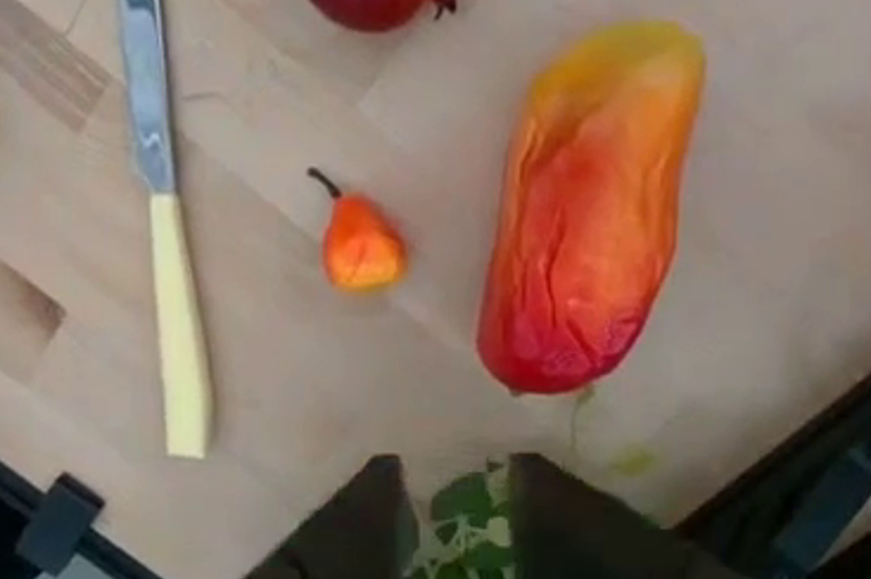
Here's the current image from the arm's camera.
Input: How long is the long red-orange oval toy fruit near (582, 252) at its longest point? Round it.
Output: 11 centimetres
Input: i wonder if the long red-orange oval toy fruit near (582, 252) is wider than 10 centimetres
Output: no
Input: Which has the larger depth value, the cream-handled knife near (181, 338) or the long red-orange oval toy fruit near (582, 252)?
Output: the cream-handled knife
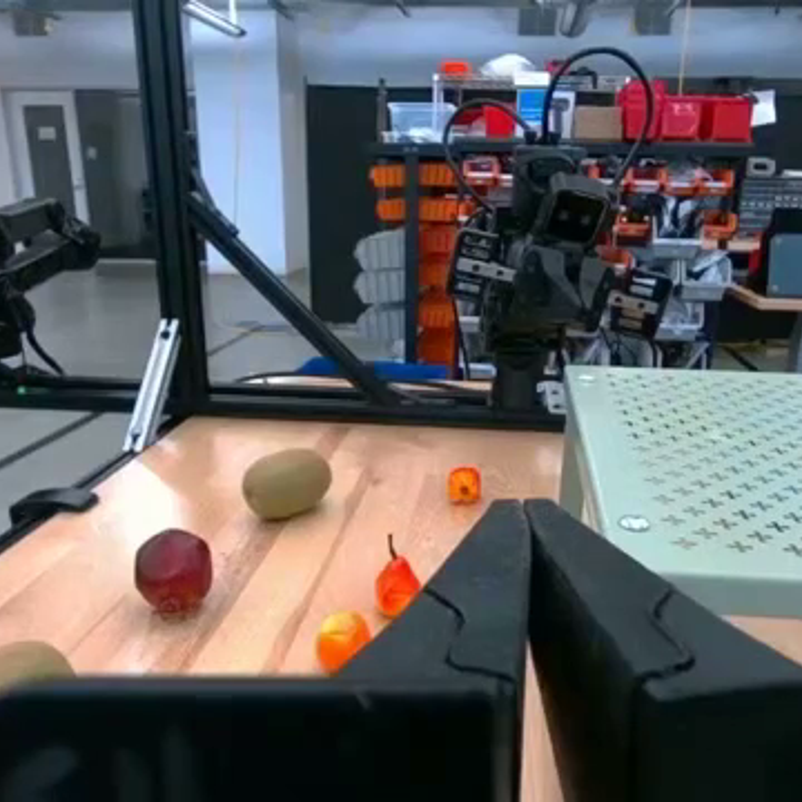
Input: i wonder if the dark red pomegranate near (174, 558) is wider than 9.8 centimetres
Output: no
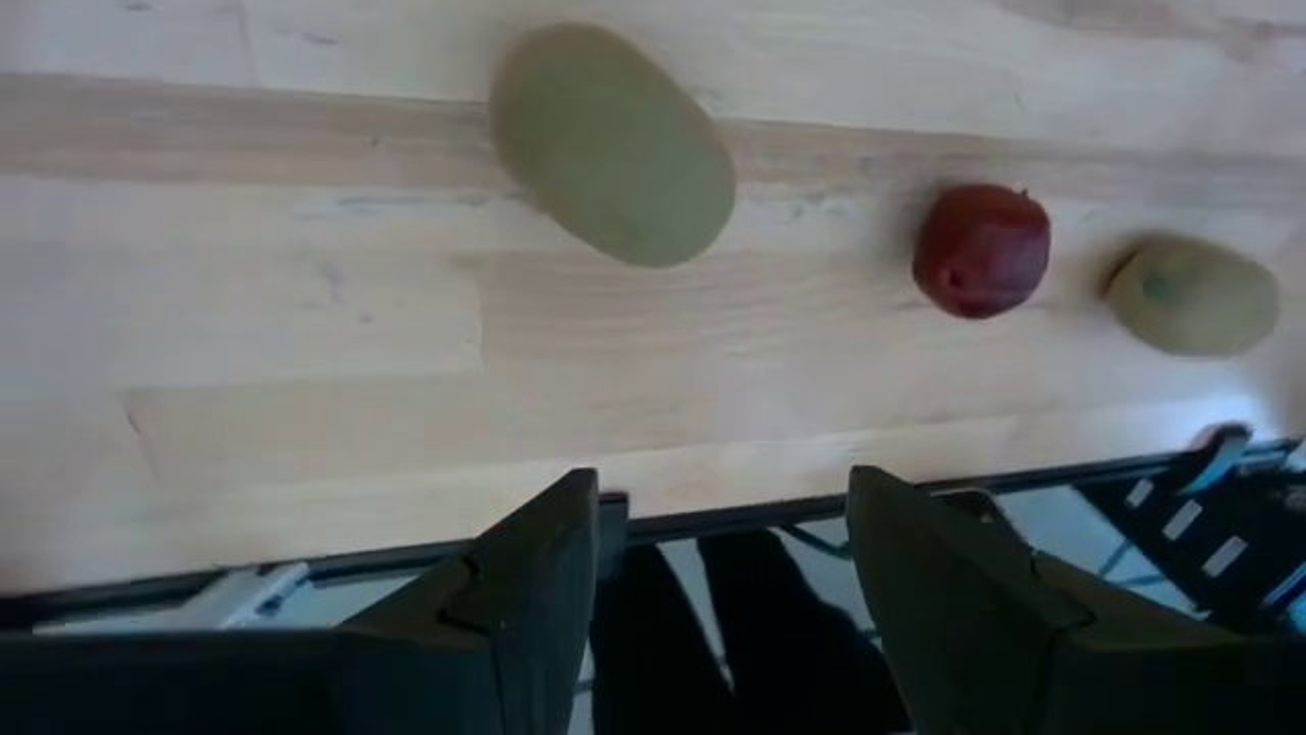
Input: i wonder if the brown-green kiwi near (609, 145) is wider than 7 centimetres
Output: no
